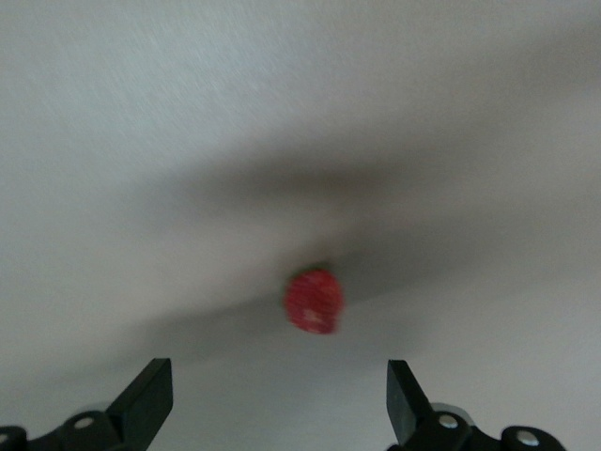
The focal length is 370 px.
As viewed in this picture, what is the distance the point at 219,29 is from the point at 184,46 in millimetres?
17

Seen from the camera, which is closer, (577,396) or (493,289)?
(493,289)

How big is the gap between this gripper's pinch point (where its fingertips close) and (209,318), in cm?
5.0

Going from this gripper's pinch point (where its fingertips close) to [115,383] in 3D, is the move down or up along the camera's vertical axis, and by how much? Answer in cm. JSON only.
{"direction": "down", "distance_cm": 2.2}

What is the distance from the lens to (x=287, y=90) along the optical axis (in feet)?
0.549

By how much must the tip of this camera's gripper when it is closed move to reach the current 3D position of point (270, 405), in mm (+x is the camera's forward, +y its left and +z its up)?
(46, 9, -40)

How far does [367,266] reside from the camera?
0.194m

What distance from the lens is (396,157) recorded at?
0.181 meters

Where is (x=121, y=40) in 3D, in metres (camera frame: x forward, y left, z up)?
(0.155, 0.078, 0.081)

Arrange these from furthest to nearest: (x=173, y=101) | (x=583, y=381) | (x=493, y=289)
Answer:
1. (x=583, y=381)
2. (x=493, y=289)
3. (x=173, y=101)

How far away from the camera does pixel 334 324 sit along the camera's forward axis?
0.176 meters

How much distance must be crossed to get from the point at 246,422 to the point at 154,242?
118 millimetres

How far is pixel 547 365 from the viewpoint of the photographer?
0.225 meters

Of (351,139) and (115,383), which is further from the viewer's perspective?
(115,383)

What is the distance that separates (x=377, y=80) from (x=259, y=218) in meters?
0.087

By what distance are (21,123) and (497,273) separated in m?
0.249

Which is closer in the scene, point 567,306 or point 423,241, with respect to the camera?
point 423,241

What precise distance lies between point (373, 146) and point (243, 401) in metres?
0.158

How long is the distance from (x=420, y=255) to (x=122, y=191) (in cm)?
15.4

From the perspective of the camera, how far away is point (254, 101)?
0.167 metres

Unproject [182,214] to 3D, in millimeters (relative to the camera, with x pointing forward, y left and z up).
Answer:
(177, 59, 7)

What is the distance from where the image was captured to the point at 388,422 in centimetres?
22.2

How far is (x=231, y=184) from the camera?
0.576 ft

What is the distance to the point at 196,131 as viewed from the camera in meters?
0.167

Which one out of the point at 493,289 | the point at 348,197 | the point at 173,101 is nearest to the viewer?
the point at 173,101

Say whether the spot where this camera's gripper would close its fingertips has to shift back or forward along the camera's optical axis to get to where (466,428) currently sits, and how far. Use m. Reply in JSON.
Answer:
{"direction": "back", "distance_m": 0.064}

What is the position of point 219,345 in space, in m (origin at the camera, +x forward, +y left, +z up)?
(0.197, 0.046, -0.063)
